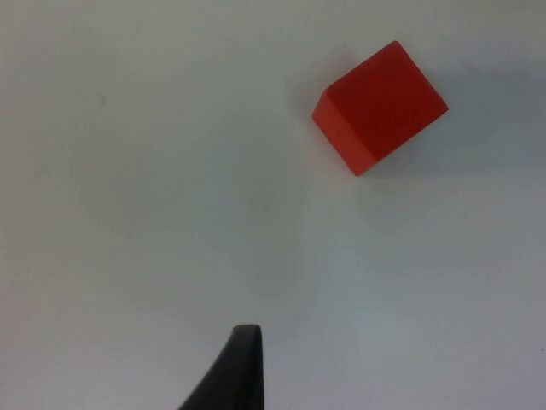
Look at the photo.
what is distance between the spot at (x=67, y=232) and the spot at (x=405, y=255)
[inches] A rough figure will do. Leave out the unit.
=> 8
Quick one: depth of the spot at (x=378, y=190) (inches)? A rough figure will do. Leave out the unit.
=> 13
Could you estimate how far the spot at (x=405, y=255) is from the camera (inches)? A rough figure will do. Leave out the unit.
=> 13
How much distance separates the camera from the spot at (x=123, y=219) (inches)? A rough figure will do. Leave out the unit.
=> 12
